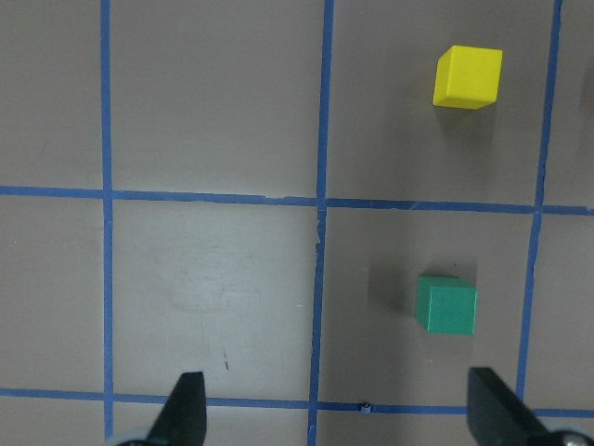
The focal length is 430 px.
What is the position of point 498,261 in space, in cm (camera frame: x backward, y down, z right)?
(-48.7, 4.2, 22.6)

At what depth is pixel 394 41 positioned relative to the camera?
0.46m

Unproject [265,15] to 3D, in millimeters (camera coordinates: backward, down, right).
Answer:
(-461, -224, -36)

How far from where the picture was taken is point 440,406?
505mm

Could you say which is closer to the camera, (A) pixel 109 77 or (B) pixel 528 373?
(A) pixel 109 77

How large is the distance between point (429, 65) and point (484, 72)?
6.6 cm

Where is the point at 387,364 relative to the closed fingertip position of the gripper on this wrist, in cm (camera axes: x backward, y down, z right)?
(-34.1, 10.5, 9.0)

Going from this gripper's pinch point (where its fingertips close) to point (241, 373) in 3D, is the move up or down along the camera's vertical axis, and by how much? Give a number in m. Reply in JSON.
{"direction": "down", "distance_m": 0.117}

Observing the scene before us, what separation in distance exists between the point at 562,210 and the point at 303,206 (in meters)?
0.29

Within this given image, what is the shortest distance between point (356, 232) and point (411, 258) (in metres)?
0.07

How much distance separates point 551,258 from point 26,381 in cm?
62.5

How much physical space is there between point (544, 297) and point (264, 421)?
354 millimetres

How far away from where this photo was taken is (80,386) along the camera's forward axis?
50.6cm

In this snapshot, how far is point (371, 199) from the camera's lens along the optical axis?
481mm

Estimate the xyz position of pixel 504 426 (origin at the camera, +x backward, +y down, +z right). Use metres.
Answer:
(-0.118, 0.055, 0.056)

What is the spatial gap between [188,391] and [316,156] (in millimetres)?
372

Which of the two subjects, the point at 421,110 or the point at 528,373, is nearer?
the point at 421,110

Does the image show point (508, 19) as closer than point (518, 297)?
Yes

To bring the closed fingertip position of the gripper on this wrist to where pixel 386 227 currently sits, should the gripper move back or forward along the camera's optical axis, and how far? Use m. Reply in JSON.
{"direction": "forward", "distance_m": 0.324}

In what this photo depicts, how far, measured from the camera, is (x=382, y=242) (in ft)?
1.59

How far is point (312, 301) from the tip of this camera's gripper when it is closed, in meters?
0.34

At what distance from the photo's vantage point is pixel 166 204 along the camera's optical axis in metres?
0.48

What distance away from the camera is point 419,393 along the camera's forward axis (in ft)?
1.66

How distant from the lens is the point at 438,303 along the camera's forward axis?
44.2 centimetres

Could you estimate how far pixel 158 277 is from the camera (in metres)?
0.49
